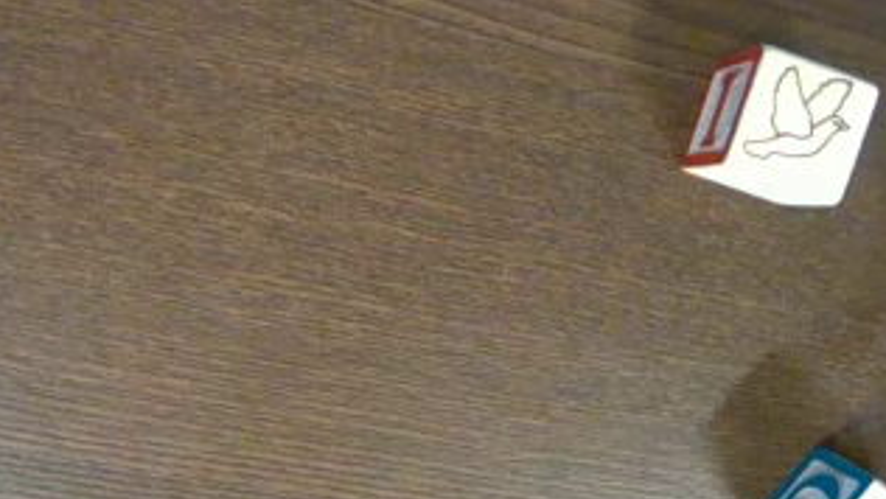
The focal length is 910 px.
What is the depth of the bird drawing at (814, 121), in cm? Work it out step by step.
Actual size ≈ 1.9 cm
Edges: (771, 112), (848, 128)
Size in the image = √((848 - 771)² + (128 - 112)²) = 79 px
Distance = focal length · actual size / size in the image = 910 · 1.9 / 79 = 21.9 cm
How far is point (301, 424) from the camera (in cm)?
24.1
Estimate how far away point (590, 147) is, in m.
0.239
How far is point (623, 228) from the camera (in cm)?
24.2
